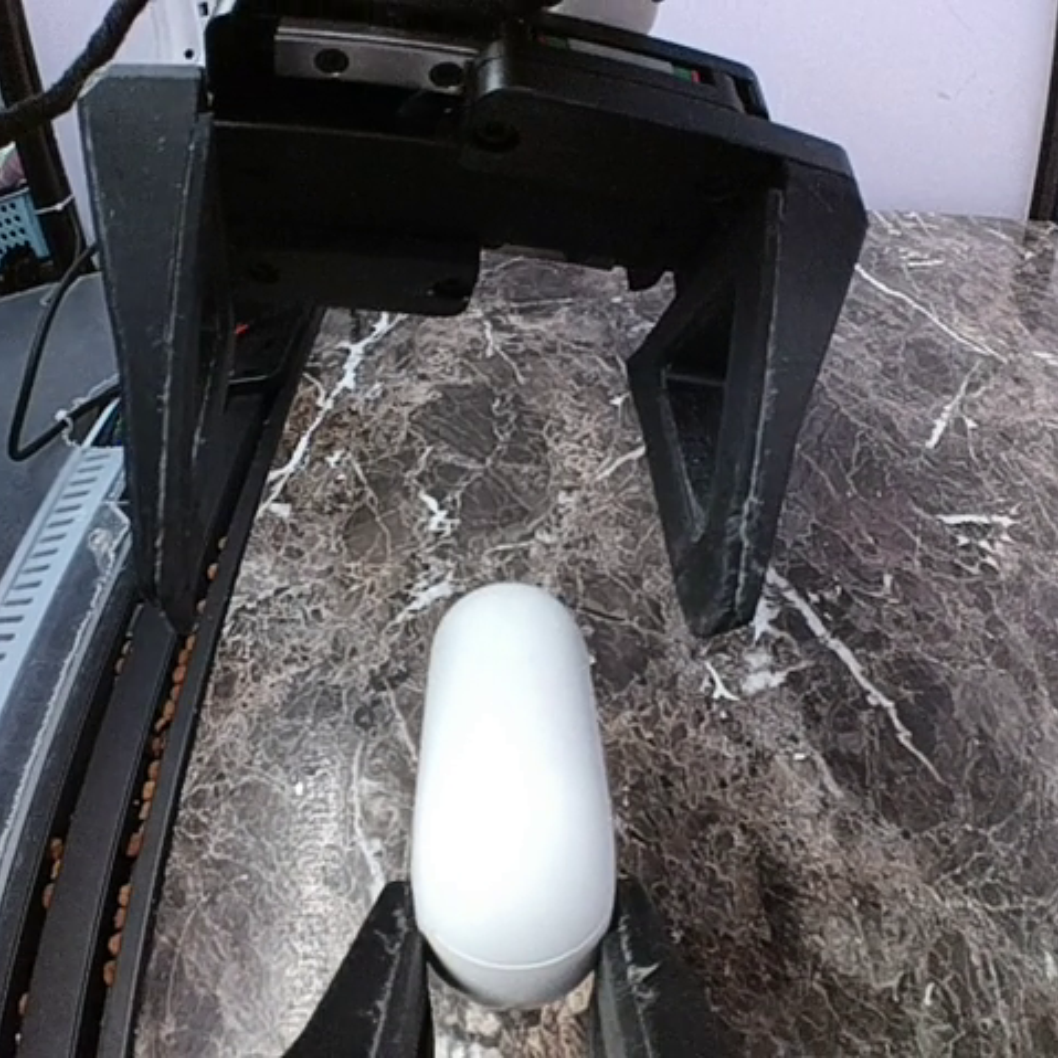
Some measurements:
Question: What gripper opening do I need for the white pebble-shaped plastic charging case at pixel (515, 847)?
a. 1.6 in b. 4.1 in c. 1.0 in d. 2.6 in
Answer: c.

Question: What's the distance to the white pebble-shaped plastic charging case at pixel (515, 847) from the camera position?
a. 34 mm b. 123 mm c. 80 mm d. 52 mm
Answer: c.

